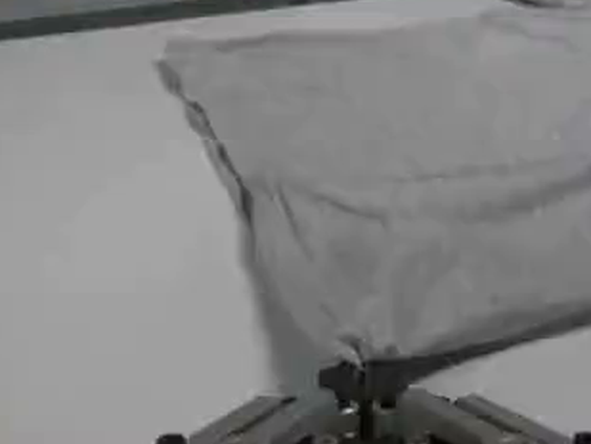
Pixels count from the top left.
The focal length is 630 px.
Which is closer: the spot at 167,113, the spot at 410,268? Use a full sentence.
Answer:
Out of the spot at 167,113 and the spot at 410,268, closest to the camera is the spot at 410,268.
Tell me the distance from the camera to the spot at 391,148. In m, please. Use a full sentence.
Answer:
The range from the camera to the spot at 391,148 is 0.377m.
How much depth separates the spot at 569,397 from the spot at 320,230? In m, please. Use a full sentence.
Answer:
With the spot at 569,397 set to zero depth, the spot at 320,230 sits at 0.070m.
Not the pixel distance, the real one: how far is the spot at 410,268 from the spot at 391,148? In m, please. Use a full sentence.
Answer:
As the crow flies, the spot at 410,268 to the spot at 391,148 is 0.117m.
